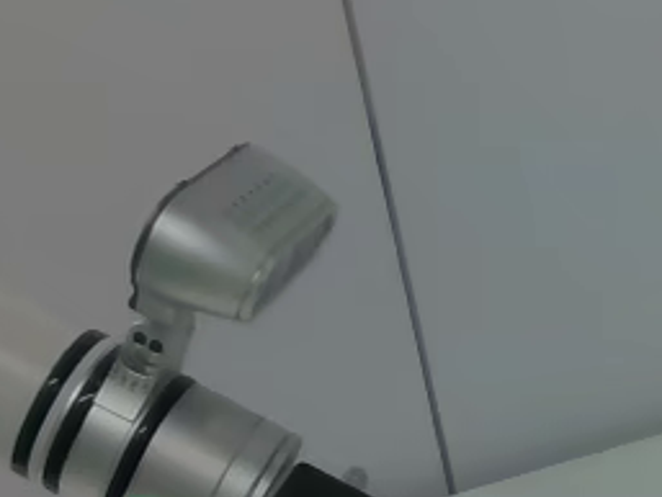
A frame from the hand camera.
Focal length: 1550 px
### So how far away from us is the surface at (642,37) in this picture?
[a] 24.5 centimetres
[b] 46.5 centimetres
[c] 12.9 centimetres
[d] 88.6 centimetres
[d]

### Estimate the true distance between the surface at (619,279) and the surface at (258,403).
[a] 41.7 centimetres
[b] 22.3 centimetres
[b]

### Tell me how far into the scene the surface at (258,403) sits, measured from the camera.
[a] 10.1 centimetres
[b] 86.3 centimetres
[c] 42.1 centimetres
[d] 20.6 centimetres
[b]

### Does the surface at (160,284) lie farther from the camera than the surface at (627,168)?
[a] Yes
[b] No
[b]

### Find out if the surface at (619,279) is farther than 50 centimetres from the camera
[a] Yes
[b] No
[a]

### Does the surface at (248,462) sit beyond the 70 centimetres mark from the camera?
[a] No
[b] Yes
[a]

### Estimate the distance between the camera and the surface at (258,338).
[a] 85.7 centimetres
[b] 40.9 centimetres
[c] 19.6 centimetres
[a]

